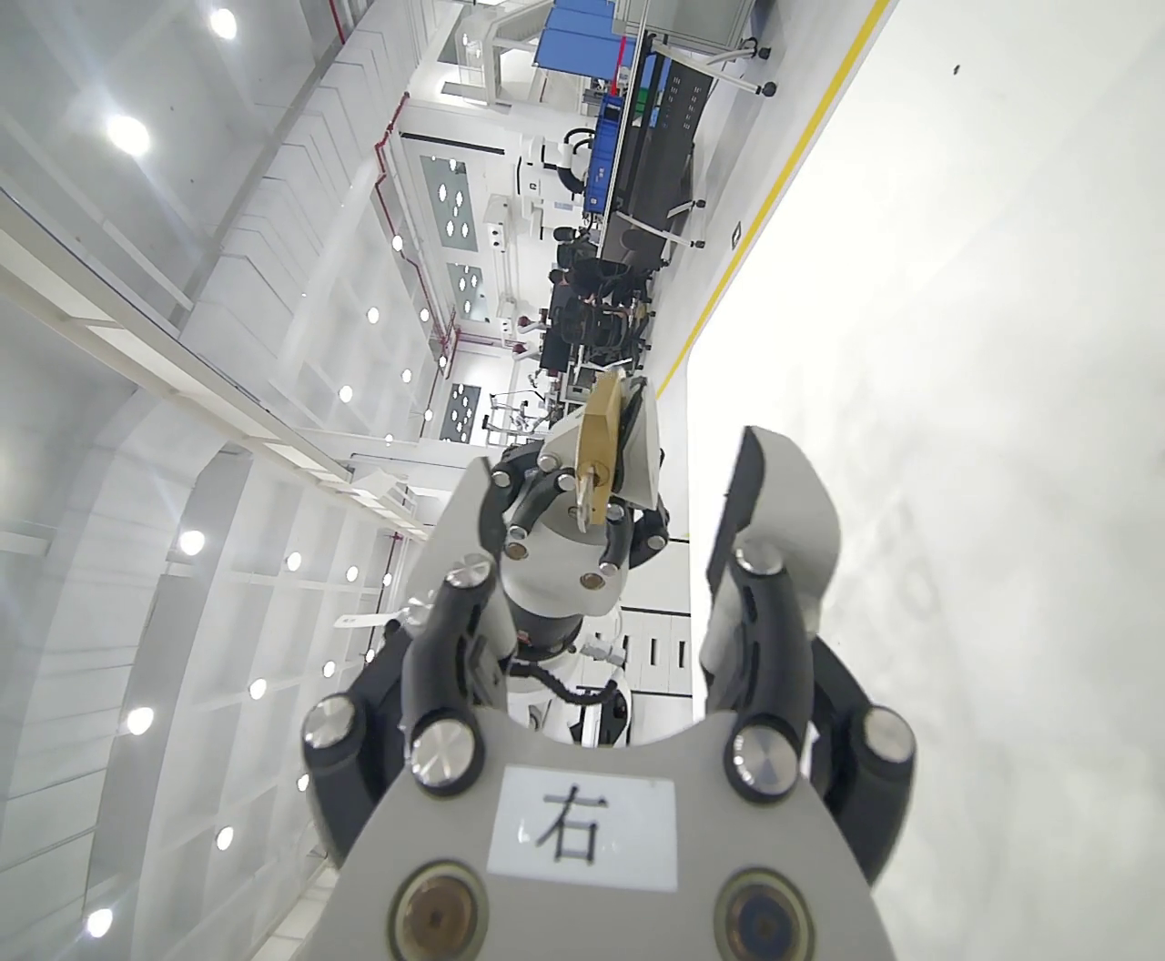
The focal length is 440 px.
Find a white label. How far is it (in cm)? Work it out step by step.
Pixel: (560, 825)
Opposite edges: (495, 820), (676, 837)
Span in the image = √((676 − 495)² + (837 − 820)²) = 182 px
Actual span ≈ 2.2 cm
Depth = focal length × actual span ÷ span in the image = 440 × 2.2 ÷ 182 = 5.3 cm
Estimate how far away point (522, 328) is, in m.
5.694
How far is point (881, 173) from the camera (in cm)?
25.0
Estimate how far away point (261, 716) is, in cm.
415.6
